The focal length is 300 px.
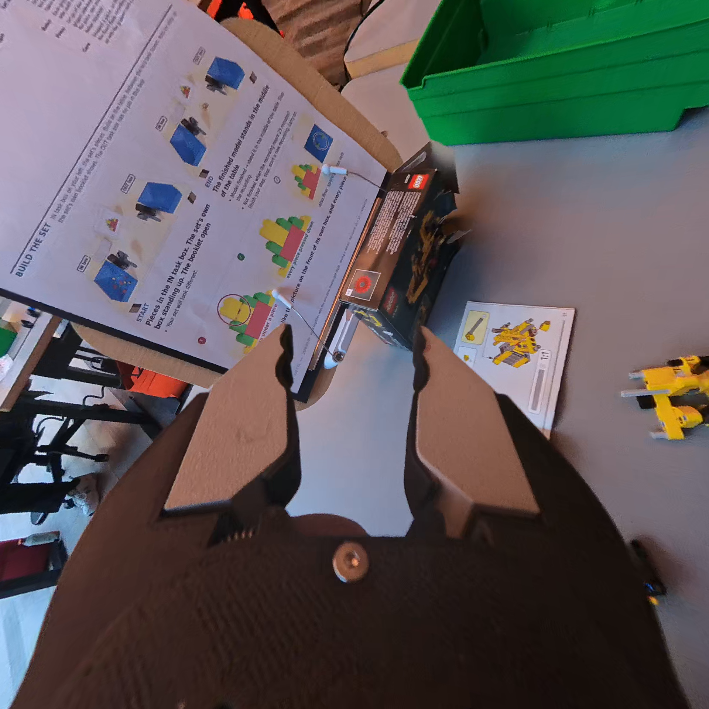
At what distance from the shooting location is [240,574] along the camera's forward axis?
0.048 meters

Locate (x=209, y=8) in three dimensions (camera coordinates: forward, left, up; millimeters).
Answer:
(1344, 655, 1564)

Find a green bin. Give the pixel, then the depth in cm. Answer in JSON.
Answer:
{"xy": [556, 69], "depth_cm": 28.3}

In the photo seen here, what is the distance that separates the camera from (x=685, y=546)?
0.685ft

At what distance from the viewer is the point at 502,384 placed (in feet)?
0.961

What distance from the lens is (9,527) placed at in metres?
2.386

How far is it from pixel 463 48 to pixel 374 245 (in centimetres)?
39.0

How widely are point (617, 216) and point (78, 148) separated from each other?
477 millimetres

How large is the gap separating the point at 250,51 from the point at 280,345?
13.02 inches

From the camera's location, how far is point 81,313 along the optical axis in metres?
0.229

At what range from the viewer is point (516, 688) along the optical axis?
3.8 centimetres

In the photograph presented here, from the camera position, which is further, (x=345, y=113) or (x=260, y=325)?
(x=345, y=113)

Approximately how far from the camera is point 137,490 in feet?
0.212

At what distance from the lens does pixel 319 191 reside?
31.7cm

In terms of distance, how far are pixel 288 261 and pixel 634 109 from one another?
0.368 m

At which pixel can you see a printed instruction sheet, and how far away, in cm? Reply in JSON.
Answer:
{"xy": [173, 173], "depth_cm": 25.4}

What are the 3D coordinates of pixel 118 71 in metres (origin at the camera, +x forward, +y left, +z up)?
(0.239, 0.190, 0.228)

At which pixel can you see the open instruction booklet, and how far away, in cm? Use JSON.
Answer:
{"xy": [514, 356], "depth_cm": 29.8}

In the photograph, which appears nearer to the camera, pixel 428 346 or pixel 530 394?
pixel 428 346
